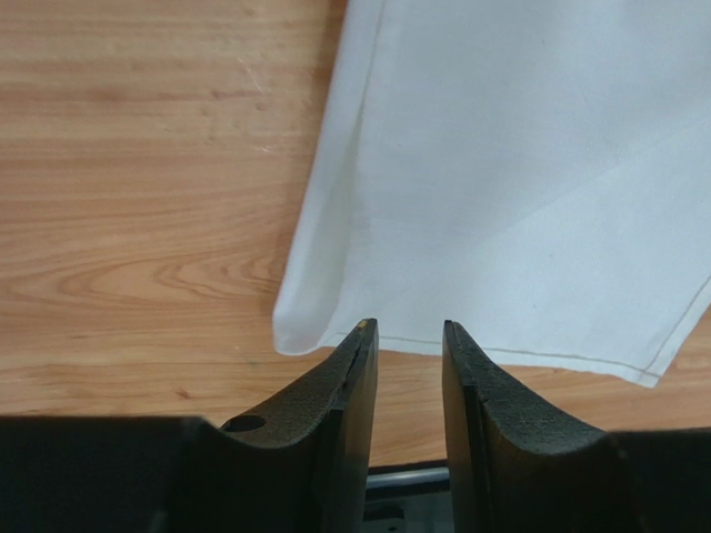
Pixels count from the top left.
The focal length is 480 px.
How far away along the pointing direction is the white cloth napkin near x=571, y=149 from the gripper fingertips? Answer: Close to 0.103 metres.
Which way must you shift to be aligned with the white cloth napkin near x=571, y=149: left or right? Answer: It's right for the white cloth napkin near x=571, y=149.
